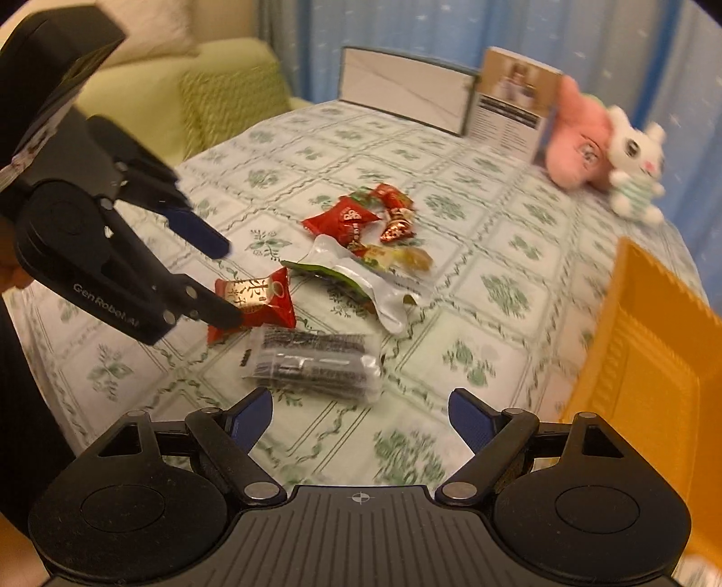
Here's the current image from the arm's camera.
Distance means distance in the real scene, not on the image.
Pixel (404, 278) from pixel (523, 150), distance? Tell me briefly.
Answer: Straight-line distance, pixel (404, 278) to pixel (523, 150): 42.2 cm.
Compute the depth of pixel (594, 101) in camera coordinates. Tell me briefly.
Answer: The z-distance from the camera to pixel (594, 101) is 40.1 cm.
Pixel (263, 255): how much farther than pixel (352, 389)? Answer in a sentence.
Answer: Seen from the camera, pixel (263, 255) lies further off than pixel (352, 389) by about 8.9 cm.
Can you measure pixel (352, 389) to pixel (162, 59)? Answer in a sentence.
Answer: A string stretched from pixel (352, 389) to pixel (162, 59) would measure 139.3 cm.
